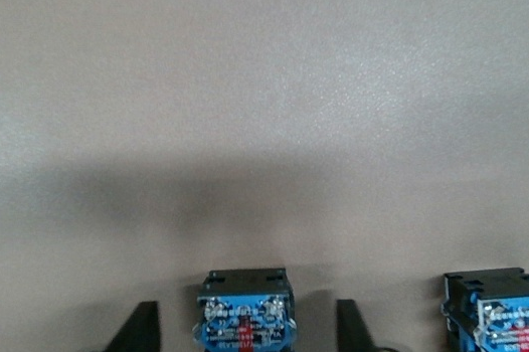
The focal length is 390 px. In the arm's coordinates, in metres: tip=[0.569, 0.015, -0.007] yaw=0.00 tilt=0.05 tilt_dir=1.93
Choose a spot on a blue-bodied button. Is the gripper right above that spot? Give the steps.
Blue-bodied button: pixel (245, 327)
Where the gripper would land: (247, 314)
Offset right in the picture ≈ 0.002 m
Offset up in the picture ≈ 0.009 m (as if seen from straight overhead; perspective puts the point's pixel below the landing spot)
Picture right, in the arm's axes = (cos(yaw), sin(yaw)) = (cos(0.00), sin(0.00)) = (1.000, 0.000)
Picture up, in the arm's axes = (-sin(yaw), cos(yaw)) = (0.000, 1.000)
Move = offset right × picture right + offset up × picture up = 0.002 × (1.000, 0.000) + 0.009 × (0.000, 1.000) = (0.002, 0.009) m
Target = tip + move = (0.569, 0.015) + (0.002, 0.009) = (0.571, 0.024) m
Distance to move = √(0.002² + 0.009²) = 0.009 m
Lined up (within 0.02 m)? 0.009 < 0.02, so yes
